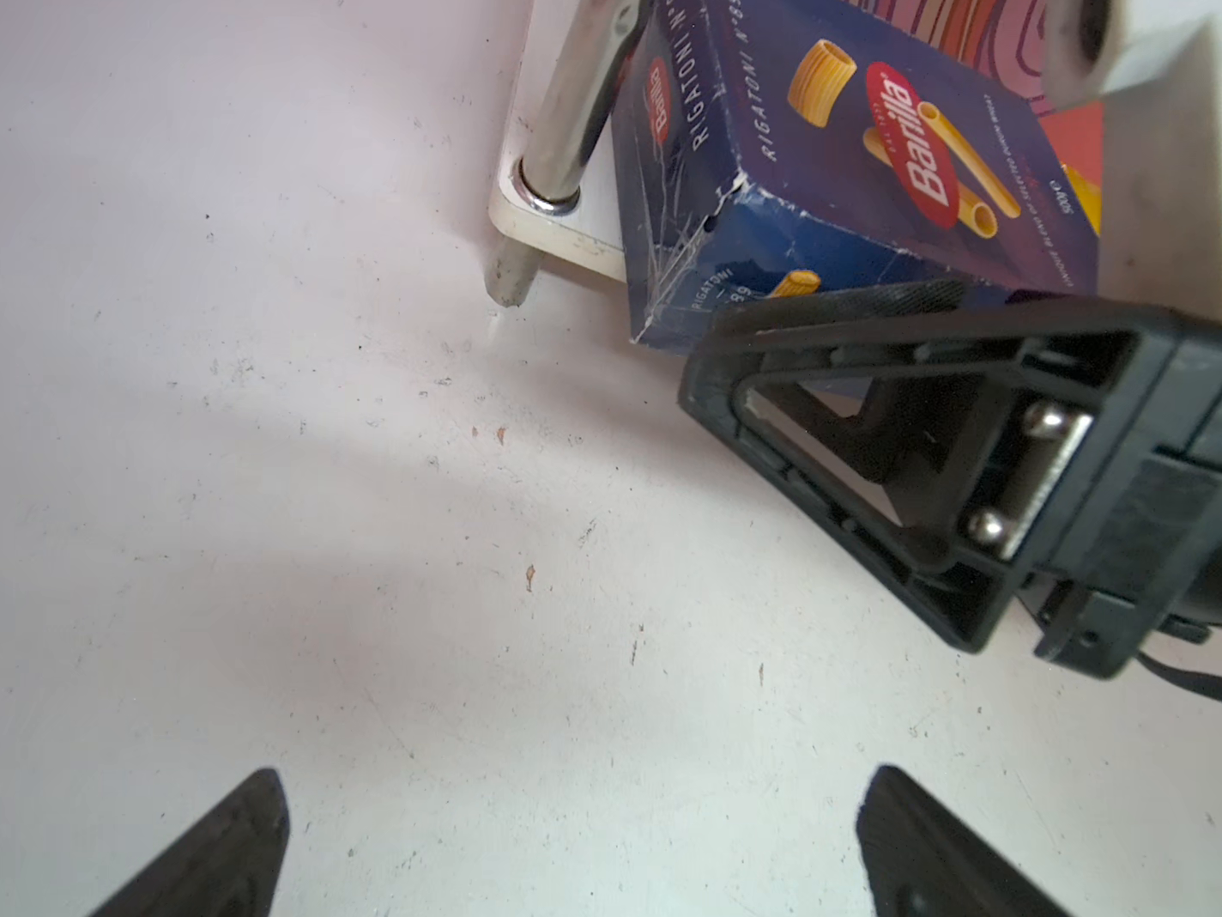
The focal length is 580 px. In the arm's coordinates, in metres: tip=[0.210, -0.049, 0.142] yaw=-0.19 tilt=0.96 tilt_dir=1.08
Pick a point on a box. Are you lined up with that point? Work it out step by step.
Box: pixel (825, 160)
Where the gripper would land if lowered vertically: (420, 785)
Offset right in the image ≈ 0.098 m
Offset up in the image ≈ 0.185 m
Image right, in the arm's axes = (cos(yaw), sin(yaw)) = (cos(-0.19), sin(-0.19)) = (0.982, -0.189)
Image up, in the arm's axes = (-sin(yaw), cos(yaw)) = (0.189, 0.982)
Move = offset right × image right + offset up × image up = 0.098 × (0.982, -0.189) + 0.185 × (0.189, 0.982) = (0.131, 0.163) m
Goal = tip + move = (0.210, -0.049) + (0.131, 0.163) = (0.341, 0.114) m
Distance to move = √(0.131² + 0.163²) = 0.209 m
Lined up (within 0.02 m)? 0.209 ≥ 0.02, so no
